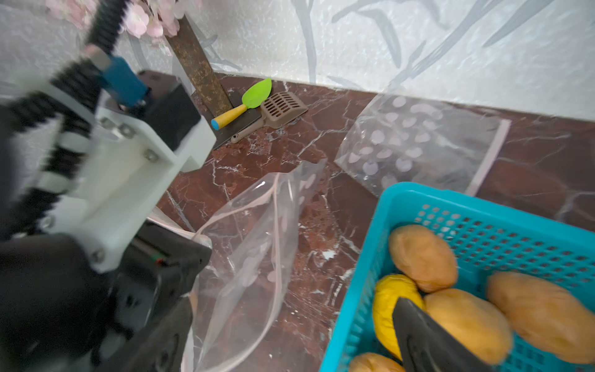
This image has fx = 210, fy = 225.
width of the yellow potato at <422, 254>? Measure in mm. 59
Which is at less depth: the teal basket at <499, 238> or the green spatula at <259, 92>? teal basket
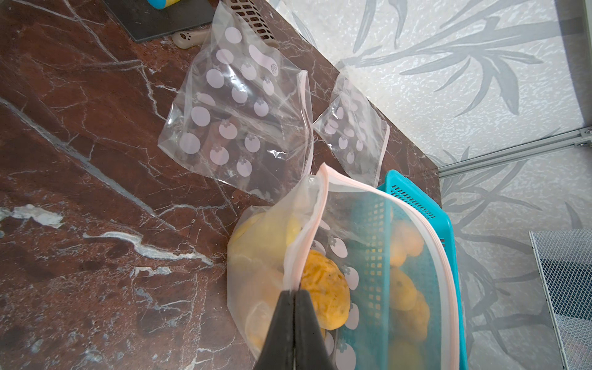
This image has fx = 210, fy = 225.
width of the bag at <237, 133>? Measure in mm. 220
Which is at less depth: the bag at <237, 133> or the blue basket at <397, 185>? bag
